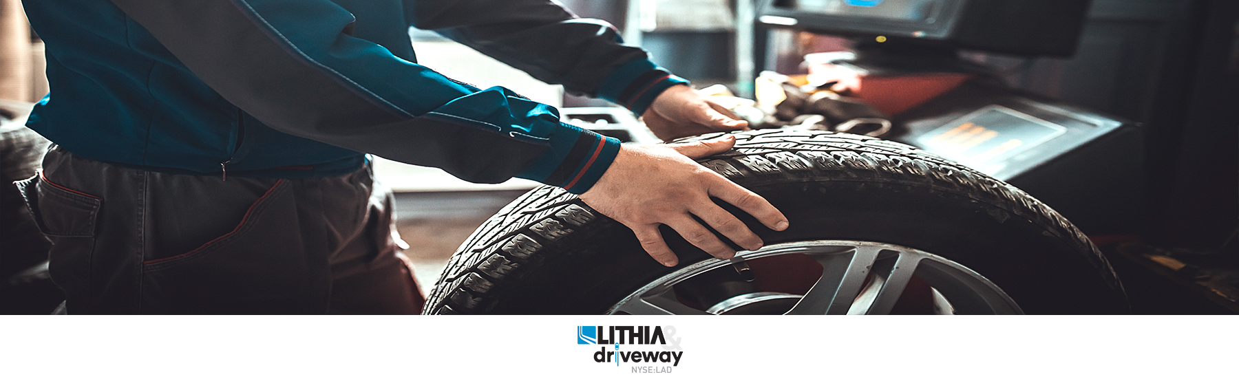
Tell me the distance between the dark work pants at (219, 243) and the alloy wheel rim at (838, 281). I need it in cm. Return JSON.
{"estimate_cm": 62.6}
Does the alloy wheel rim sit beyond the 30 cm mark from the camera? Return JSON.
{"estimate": true}
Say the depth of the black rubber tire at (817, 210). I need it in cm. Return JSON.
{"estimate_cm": 66.0}
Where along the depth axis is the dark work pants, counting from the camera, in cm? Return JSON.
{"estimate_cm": 75.2}
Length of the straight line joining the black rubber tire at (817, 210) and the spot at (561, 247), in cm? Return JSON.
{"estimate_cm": 23.5}
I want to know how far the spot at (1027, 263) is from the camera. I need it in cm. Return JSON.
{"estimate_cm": 69.8}
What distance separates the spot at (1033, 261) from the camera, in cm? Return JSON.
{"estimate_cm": 69.8}
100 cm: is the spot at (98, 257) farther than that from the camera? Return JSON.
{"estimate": false}
